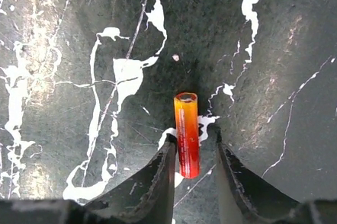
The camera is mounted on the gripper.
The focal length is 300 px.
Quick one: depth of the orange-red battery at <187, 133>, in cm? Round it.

Roughly 14 cm.

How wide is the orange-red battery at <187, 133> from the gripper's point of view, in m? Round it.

Roughly 0.01 m.

